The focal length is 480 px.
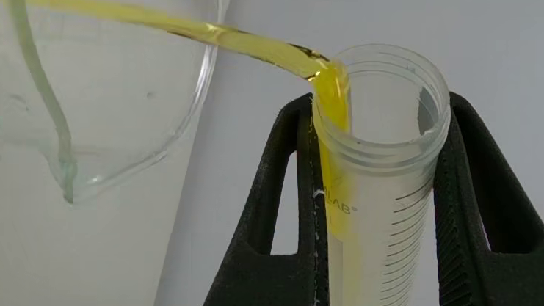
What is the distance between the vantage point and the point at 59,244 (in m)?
0.254

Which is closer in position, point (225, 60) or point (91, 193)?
point (91, 193)

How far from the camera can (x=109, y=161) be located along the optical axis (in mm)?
286

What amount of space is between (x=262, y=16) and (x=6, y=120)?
0.874 feet

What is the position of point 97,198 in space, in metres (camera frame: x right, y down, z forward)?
(-0.095, 0.025, 0.280)

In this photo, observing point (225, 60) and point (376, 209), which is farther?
point (225, 60)

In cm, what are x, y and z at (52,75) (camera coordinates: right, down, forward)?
(-10.1, -3.7, 23.5)

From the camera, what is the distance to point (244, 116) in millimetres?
406

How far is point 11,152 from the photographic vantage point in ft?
0.716

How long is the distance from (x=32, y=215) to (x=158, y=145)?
11.4cm

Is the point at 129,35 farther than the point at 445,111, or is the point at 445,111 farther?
the point at 129,35

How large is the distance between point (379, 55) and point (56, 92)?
16.3cm

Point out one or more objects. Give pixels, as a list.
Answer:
- beaker (103,40)
- clear test tube (375,188)

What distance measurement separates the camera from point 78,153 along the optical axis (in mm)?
260

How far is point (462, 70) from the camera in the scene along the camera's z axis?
37.7 centimetres

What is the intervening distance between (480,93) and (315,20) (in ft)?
0.516

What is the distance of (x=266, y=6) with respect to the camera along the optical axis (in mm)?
436

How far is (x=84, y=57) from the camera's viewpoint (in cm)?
25.5
